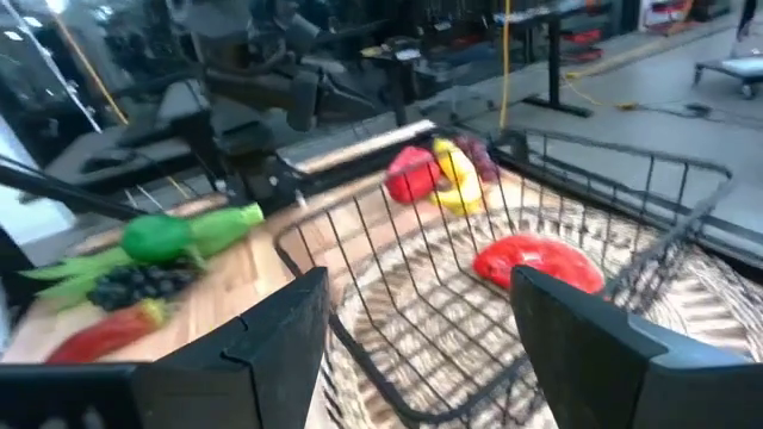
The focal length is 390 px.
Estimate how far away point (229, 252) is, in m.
0.57
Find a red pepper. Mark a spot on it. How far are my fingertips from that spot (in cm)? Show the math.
Where the fingertips would meet: pixel (426, 280), depth ≈ 10.9 cm
Red pepper: pixel (138, 319), depth ≈ 43.6 cm
Ahead = object depth − fingertip depth = 43.6 − 10.9 = 32.7 cm
Right of the fingertips ≈ -29.5 cm
Down from the fingertips ≈ 10.1 cm
Distance = √(ahead² + right² + down²) = √(32.7² + (-29.5)² + 10.1²) = 45.2 cm
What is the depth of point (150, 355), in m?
0.41
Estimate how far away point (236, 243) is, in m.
0.58
